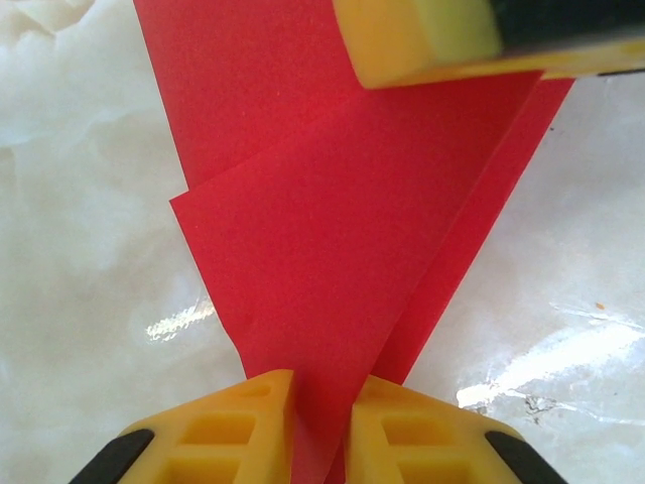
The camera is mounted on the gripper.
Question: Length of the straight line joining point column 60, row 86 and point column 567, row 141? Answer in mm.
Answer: 135 millimetres.

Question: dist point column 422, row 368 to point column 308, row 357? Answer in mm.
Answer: 31 millimetres.

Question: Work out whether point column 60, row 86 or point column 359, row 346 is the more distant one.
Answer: Point column 60, row 86.

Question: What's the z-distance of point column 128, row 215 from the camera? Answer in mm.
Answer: 107 millimetres.

